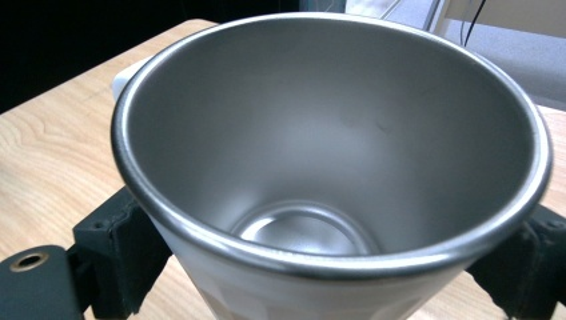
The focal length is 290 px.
Operator: If you stretched a string from the mug at pixel x=321, y=134 straight to the point at x=46, y=195, how long would it be in inches? A rough figure will do.
Robot: Roughly 12 inches.
Operator: is the point at x=120, y=32 more distant from the lens than the mug at pixel x=321, y=134
Robot: yes
Operator: Does the point at x=46, y=195 lie beyond 5 inches of the camera?
Robot: yes
Operator: For the log: distance between the point at x=477, y=131 and the point at x=120, y=32 in inches? A rough figure will do.
Robot: Around 49 inches, point to point.
